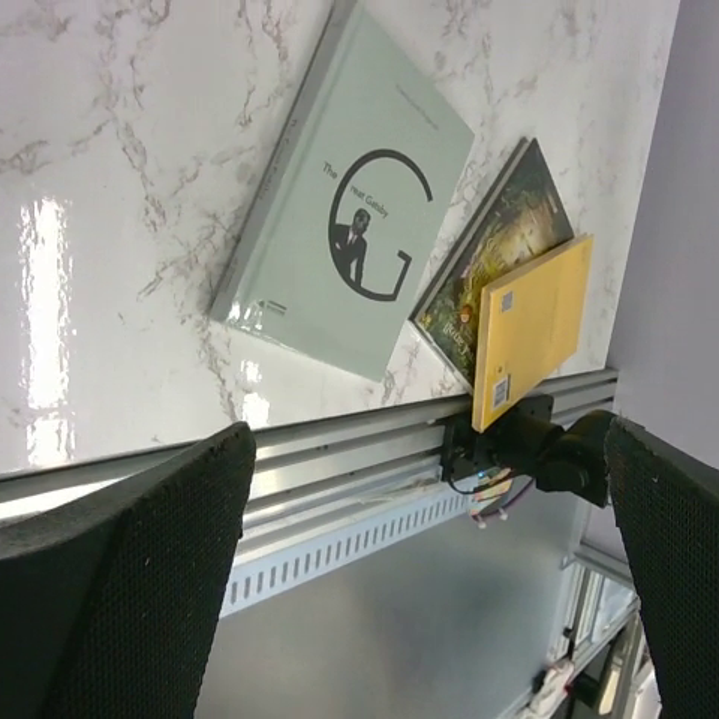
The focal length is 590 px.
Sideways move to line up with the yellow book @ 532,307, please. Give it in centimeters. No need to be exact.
right 10 cm
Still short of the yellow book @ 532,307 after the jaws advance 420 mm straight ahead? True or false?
false
